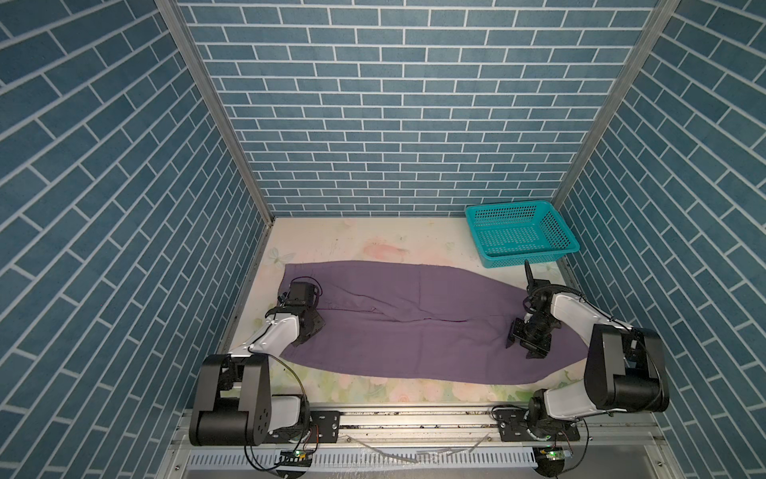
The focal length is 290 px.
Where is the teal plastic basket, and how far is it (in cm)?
(502, 234), 119.0 cm
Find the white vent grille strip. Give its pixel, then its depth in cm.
(503, 457), 71.7 cm
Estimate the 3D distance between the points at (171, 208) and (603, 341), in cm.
96.0
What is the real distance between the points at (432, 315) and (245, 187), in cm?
83.2
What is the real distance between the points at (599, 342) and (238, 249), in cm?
106.7
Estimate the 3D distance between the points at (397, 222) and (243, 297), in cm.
64.5
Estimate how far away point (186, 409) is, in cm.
78.2
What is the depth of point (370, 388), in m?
0.815
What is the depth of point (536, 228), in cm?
119.4
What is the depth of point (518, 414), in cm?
76.8
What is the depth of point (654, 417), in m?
0.772
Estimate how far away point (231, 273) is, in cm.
100.0
